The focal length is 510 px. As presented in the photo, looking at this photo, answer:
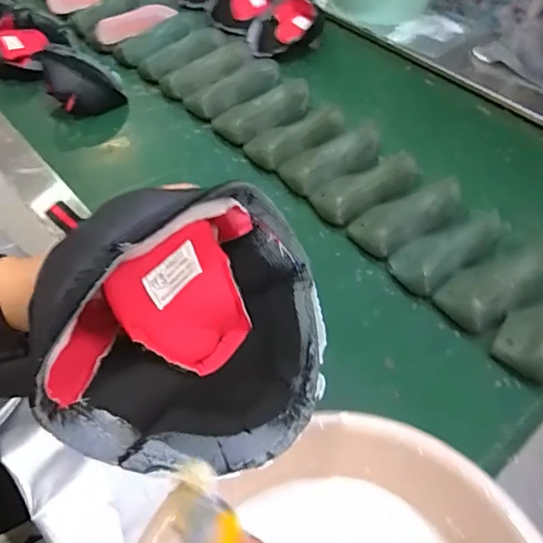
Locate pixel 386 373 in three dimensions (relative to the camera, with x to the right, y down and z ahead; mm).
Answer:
(142, 126, 632)

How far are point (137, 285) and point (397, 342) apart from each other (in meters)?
0.467

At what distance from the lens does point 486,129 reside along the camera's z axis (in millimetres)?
1037

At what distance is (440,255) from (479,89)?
0.587m

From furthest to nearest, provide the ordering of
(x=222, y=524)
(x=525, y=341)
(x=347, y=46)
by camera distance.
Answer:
(x=347, y=46) > (x=525, y=341) > (x=222, y=524)

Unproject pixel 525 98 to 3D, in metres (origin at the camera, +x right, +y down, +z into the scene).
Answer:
(0.547, -0.372, 1.101)

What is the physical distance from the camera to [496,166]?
992 mm

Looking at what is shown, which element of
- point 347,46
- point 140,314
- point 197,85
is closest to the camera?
point 140,314

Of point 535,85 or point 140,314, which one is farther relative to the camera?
point 535,85

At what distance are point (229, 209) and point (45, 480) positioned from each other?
363 millimetres

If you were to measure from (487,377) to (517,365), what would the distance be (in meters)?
0.038

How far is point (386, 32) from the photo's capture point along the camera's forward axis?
1232mm

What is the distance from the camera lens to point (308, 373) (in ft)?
1.094

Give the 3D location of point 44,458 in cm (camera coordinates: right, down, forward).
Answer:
(-22.5, 18.5, 50.8)

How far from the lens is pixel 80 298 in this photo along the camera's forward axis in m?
0.239

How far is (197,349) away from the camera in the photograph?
0.307 m

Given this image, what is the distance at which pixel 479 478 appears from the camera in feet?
1.320

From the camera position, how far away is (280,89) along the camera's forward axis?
94.7cm

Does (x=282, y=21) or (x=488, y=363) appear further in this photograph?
(x=282, y=21)

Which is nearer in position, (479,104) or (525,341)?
(525,341)

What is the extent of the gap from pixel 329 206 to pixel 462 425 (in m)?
0.364

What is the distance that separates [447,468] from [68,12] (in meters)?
1.241

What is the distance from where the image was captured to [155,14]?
1.124 metres
